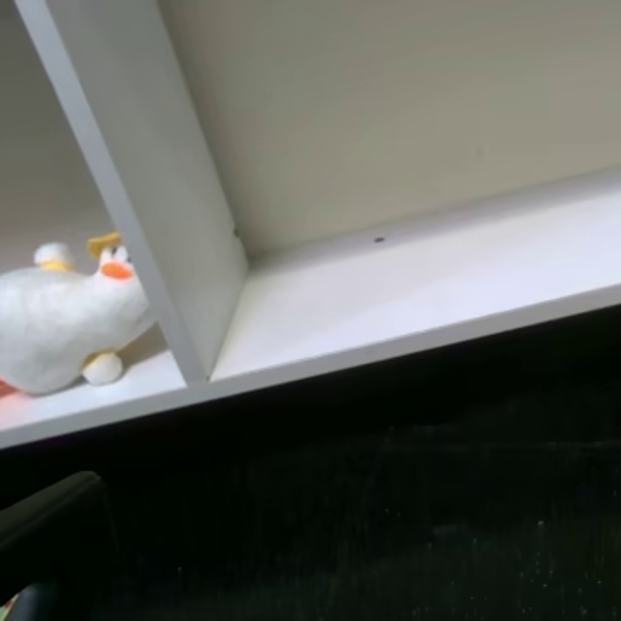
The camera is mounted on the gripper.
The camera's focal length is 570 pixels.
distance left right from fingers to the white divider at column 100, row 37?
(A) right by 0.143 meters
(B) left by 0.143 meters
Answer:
B
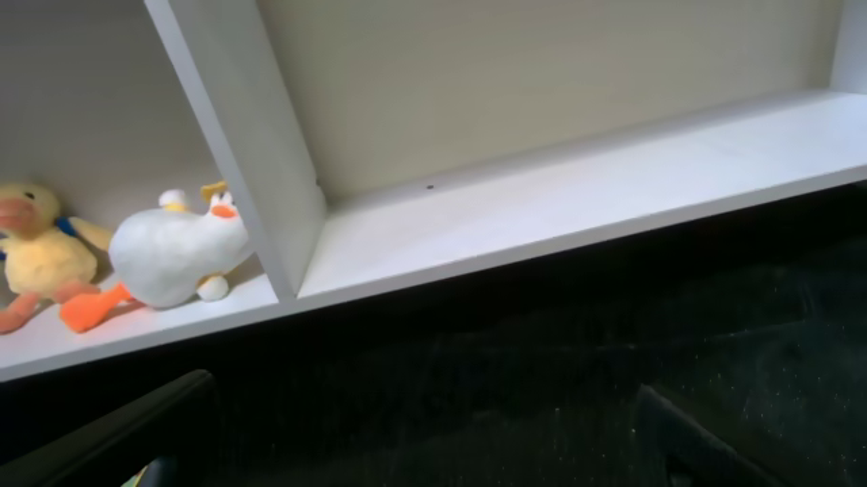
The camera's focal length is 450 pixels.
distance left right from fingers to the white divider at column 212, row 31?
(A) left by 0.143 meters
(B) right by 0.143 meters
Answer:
A
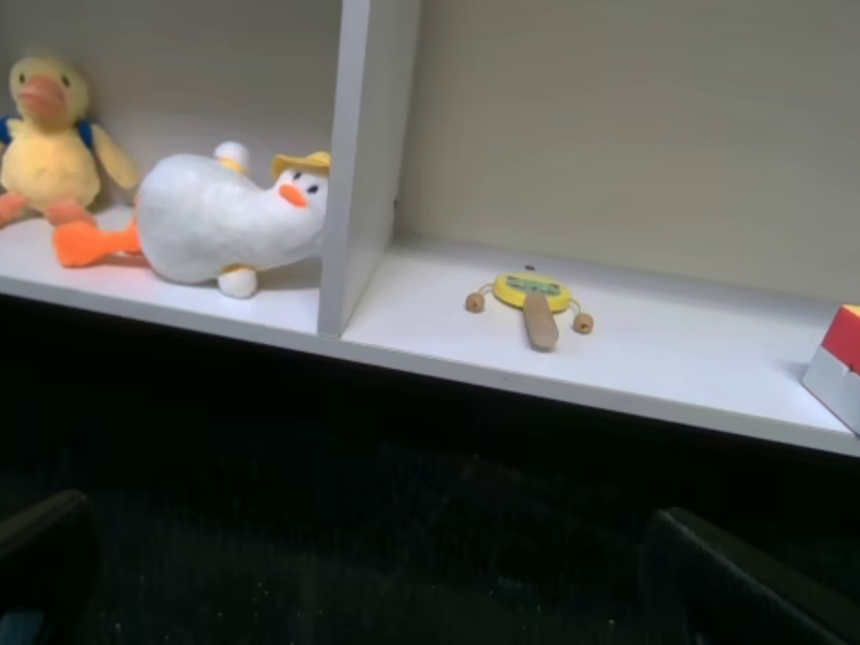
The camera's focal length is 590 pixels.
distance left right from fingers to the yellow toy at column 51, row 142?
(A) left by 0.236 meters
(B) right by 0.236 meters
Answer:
A
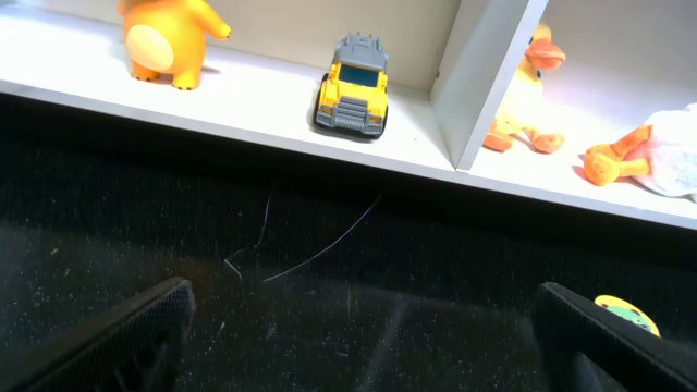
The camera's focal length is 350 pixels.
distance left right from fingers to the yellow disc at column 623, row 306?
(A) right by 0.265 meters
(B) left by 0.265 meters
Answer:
A
